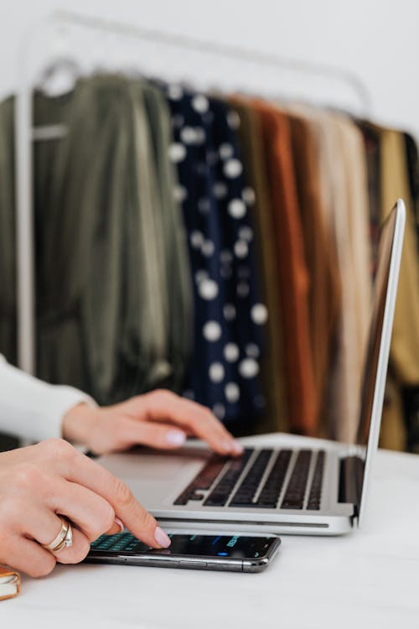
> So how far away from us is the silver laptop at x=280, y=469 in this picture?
around 96.8 cm
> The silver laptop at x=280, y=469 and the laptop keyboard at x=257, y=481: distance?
around 5.0 cm
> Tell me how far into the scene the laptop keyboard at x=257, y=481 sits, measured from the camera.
around 92.2 cm
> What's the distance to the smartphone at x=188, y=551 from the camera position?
around 80.4 cm
